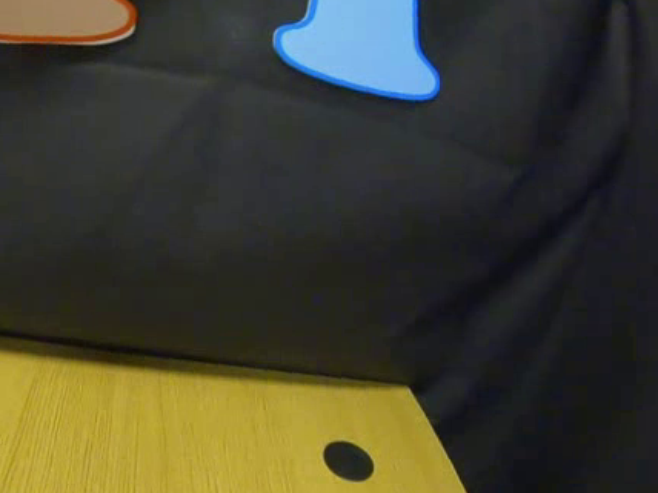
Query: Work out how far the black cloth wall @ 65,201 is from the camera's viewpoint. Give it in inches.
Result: 14.5 inches.
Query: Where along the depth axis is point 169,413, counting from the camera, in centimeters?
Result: 41.4 centimeters.
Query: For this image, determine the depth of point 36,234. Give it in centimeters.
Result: 36.7 centimeters.
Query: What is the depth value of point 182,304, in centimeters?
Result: 44.5 centimeters.
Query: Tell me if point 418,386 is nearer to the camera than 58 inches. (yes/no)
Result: Yes.
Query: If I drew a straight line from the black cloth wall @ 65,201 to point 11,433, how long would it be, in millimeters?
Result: 232 millimeters.
